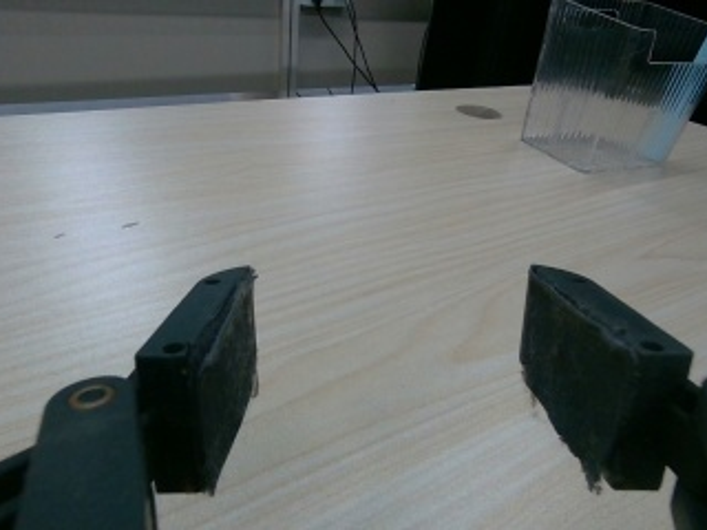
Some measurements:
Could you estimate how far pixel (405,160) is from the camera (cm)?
~36.5 centimetres
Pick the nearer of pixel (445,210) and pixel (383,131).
pixel (445,210)
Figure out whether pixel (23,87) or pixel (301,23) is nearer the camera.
pixel (23,87)
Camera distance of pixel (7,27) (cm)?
~122.5 centimetres
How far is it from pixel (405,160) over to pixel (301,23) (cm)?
~138.9 centimetres
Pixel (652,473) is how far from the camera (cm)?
~7.2 centimetres
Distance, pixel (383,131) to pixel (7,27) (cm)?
~131.9 centimetres
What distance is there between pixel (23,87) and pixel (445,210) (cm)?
~147.1 centimetres
